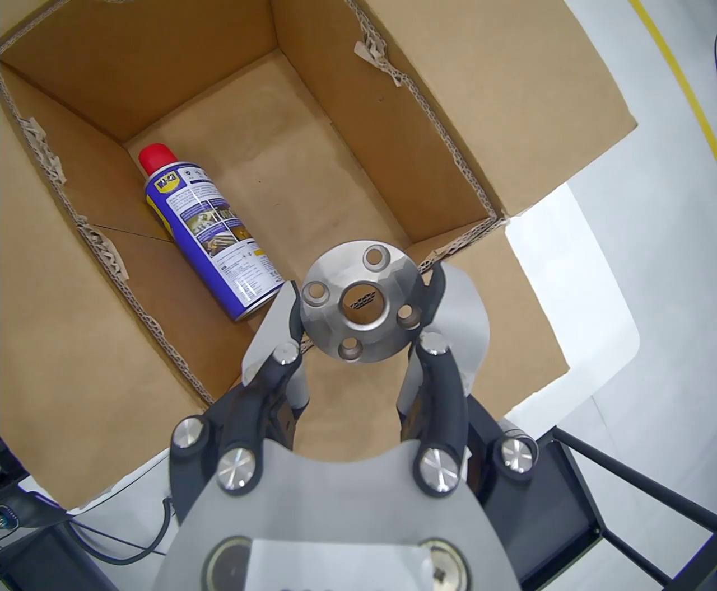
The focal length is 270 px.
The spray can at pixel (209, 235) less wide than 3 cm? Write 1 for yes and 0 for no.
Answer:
0
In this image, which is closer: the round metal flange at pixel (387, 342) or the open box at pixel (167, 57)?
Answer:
The round metal flange is nearer the lens.
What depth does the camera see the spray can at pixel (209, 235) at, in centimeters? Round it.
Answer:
It's roughly 25 cm from the lens.
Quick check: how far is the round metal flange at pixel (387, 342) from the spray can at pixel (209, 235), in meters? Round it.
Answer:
Roughly 0.21 m in a straight line.
